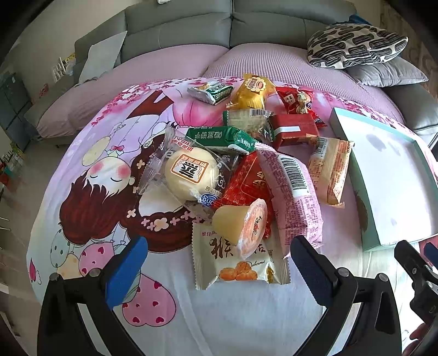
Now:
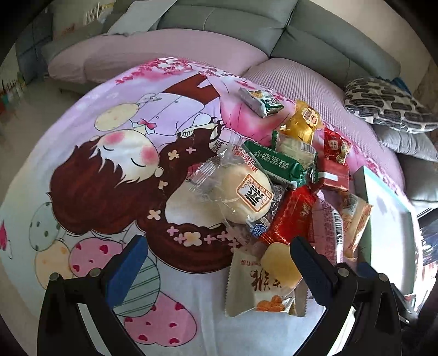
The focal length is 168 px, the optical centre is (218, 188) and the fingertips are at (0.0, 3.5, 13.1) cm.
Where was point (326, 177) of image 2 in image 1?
[284, 131]
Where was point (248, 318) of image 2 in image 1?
[222, 291]
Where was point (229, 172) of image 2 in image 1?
[167, 159]
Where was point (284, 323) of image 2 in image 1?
[269, 294]
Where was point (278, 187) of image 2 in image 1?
[226, 157]
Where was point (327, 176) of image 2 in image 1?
[285, 130]
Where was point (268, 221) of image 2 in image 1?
[214, 189]
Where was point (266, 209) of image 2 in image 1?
[209, 178]
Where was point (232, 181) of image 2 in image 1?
[168, 164]
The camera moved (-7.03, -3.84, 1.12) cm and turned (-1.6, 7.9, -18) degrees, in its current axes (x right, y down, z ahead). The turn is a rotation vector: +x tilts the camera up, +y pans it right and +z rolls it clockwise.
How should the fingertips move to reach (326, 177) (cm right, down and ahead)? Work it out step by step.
Match in image 1: (284, 131)
Lens distortion: too large to triangulate
Depth: about 19.4 cm
Right of the camera: about 14.7 cm
Down from the camera: about -1.4 cm
From the fingertips = (right, down, depth) - fingertips = (14.7, -1.4, 19.4) - (0.0, 3.5, 13.1) = (14.7, -4.9, 6.3) cm
Between the fingers? no
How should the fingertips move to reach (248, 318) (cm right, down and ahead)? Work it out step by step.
Match in image 1: (222, 291)
Lens distortion: too large to triangulate
Depth: about 12.3 cm
Right of the camera: about 2.9 cm
Down from the camera: about 12.4 cm
From the fingertips = (right, down, depth) - fingertips = (2.9, 12.4, 12.3) - (0.0, 3.5, 13.1) = (2.9, 8.9, -0.8) cm
Between the fingers? no
